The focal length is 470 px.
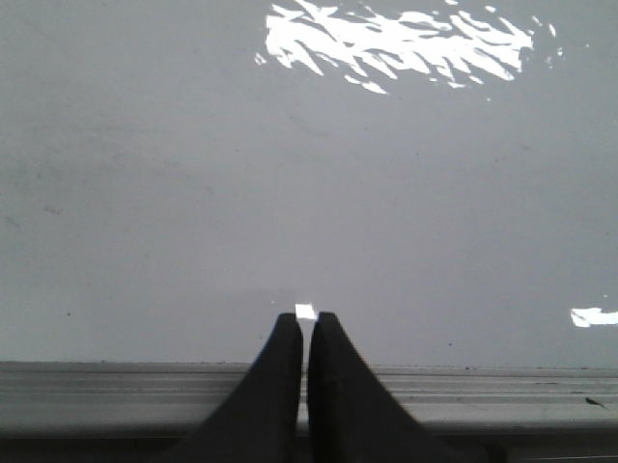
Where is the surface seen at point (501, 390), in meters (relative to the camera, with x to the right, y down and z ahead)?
(0.066, 0.061, 0.165)

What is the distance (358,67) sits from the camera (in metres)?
0.18

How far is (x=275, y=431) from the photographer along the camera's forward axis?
0.221ft

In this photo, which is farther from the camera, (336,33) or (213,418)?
(336,33)

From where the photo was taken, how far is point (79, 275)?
0.507ft

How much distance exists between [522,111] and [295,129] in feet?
0.30

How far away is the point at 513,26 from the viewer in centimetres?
19.4

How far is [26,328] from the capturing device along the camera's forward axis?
153mm

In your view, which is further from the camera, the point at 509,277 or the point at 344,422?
the point at 509,277

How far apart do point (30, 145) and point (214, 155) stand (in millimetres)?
60

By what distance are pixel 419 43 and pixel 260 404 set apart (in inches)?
6.14

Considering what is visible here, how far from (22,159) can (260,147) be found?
79 millimetres

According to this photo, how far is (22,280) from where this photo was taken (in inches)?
6.10

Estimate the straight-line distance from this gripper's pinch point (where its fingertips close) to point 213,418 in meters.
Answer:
0.05

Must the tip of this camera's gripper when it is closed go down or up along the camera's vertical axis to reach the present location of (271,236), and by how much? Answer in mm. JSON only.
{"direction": "up", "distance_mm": 24}

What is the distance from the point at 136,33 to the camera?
6.79 inches

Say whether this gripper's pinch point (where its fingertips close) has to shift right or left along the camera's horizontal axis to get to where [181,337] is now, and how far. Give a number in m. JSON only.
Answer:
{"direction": "left", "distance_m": 0.041}

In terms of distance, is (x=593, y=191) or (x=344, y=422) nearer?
(x=344, y=422)

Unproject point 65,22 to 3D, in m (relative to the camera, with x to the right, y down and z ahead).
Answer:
(-0.085, -0.066, 0.168)

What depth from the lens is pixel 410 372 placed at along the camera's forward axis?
16.6cm

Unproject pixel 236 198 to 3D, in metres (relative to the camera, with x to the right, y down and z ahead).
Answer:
(-0.026, -0.005, 0.167)

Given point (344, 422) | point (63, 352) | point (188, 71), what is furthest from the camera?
point (188, 71)

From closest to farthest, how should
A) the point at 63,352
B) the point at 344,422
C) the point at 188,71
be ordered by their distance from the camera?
the point at 344,422 → the point at 63,352 → the point at 188,71

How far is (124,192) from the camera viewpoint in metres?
0.16

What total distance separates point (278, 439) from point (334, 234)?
0.11 meters

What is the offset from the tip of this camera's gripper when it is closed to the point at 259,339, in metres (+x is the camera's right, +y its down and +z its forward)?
(-0.016, 0.009, 0.042)

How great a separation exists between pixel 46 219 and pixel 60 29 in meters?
0.07
